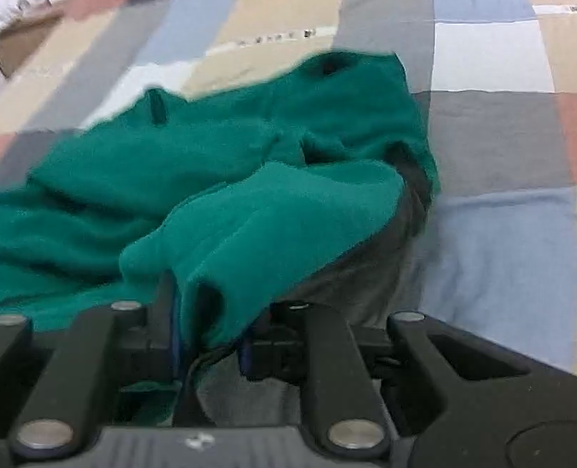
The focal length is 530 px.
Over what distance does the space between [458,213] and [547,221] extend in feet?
0.294

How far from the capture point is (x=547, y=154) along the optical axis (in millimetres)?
512

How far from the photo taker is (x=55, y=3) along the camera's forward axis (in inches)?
53.44

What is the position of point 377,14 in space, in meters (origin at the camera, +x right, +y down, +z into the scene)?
(0.151, -0.344, 0.789)

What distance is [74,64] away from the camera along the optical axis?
1005 millimetres

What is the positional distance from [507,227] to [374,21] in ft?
1.497

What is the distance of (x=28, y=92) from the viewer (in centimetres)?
98.4

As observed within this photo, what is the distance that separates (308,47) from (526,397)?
2.579 ft

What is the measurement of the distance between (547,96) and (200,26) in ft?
2.205

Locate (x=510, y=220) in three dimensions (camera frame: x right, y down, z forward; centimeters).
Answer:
(21.2, -0.7, 47.4)

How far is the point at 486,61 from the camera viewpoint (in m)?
0.644

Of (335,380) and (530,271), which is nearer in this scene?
(335,380)

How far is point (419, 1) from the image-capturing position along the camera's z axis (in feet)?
2.579

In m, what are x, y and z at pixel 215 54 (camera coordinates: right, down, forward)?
(-0.122, -0.307, 0.862)

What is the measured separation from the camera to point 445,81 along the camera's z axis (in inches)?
24.97

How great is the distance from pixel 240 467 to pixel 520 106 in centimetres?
61.0

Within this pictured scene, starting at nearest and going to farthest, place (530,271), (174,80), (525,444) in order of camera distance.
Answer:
1. (525,444)
2. (530,271)
3. (174,80)

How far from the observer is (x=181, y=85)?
2.692ft

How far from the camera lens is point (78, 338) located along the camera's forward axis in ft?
0.268

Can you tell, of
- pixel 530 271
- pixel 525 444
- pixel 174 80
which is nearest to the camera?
pixel 525 444

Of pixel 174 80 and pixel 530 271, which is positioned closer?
pixel 530 271

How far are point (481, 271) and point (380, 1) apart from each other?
1.834 feet
